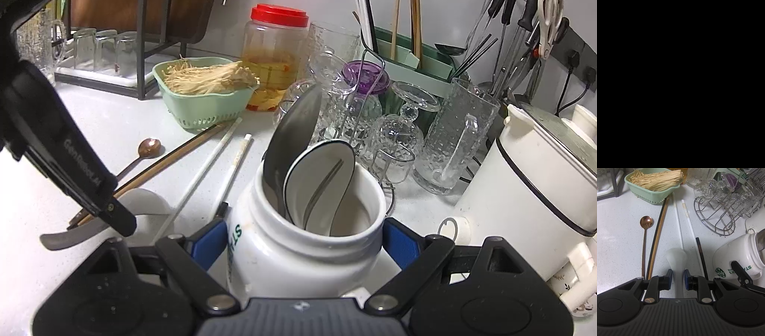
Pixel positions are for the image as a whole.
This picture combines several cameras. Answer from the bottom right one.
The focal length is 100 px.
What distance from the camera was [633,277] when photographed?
0.569 feet

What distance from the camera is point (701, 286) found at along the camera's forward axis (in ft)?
0.269

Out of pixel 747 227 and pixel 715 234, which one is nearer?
pixel 715 234

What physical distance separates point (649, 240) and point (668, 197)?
0.150m

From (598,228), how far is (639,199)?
142mm

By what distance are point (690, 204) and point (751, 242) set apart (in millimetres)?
216

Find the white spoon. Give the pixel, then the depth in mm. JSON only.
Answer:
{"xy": [676, 261], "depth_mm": 171}

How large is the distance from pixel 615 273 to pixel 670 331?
0.593ft

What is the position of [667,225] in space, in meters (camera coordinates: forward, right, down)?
(0.229, -0.034, -0.065)

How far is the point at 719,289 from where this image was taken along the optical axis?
7.6cm

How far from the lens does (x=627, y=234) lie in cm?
19.4

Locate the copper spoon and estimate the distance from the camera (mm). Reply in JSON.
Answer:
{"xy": [646, 222], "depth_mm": 201}

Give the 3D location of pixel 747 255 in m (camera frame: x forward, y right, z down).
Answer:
(0.135, 0.112, 0.007)

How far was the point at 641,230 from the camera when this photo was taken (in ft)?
0.677

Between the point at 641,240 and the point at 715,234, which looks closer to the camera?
the point at 641,240

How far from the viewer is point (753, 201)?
251mm

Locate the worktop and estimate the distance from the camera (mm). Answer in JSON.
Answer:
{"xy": [607, 240], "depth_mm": 174}

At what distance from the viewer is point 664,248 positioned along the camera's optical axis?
0.690 ft

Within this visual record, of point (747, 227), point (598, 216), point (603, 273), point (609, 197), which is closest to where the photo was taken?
point (603, 273)

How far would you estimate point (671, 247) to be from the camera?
216mm
